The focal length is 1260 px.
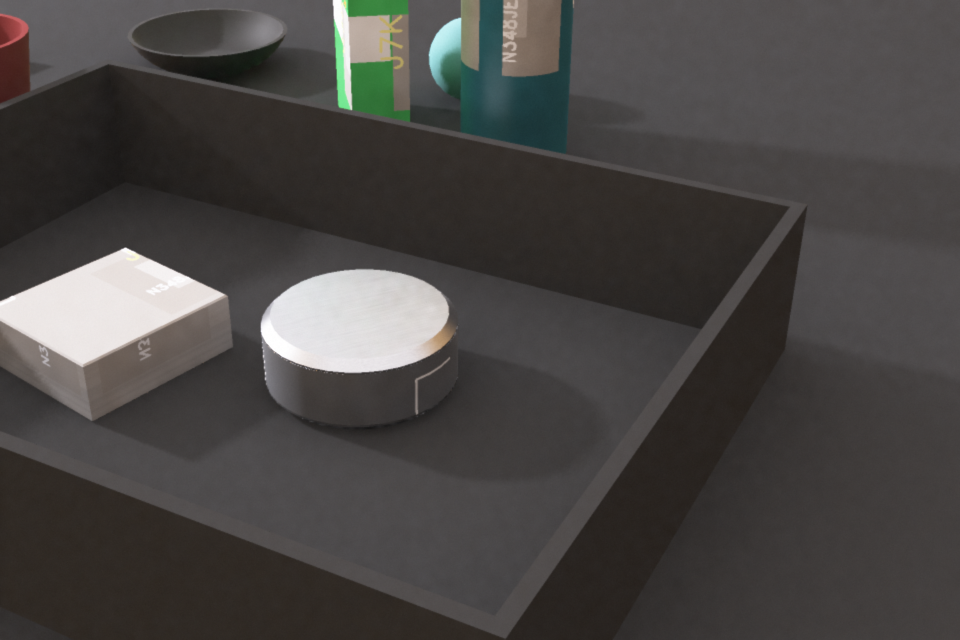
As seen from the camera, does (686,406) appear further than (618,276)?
No

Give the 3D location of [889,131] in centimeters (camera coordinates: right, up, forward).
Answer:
(27.1, 12.5, 83.3)

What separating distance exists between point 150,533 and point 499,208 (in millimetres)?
296

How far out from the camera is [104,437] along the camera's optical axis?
1.708 feet

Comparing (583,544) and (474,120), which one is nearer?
(583,544)

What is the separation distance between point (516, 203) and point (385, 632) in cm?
31.1

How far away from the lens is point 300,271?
2.125ft

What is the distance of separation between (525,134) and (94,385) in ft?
1.06

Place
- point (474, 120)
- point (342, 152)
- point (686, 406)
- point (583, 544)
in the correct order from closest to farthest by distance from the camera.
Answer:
point (583, 544)
point (686, 406)
point (342, 152)
point (474, 120)

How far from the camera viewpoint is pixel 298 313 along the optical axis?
0.54 metres

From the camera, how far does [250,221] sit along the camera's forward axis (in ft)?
2.29

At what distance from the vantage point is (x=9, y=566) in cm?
42.3

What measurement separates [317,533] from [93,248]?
271mm

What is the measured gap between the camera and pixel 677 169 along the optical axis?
2.540 feet

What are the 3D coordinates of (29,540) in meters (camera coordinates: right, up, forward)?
(-0.147, -0.072, 0.410)

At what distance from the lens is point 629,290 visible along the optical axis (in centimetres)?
61.1

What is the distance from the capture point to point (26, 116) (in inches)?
25.98
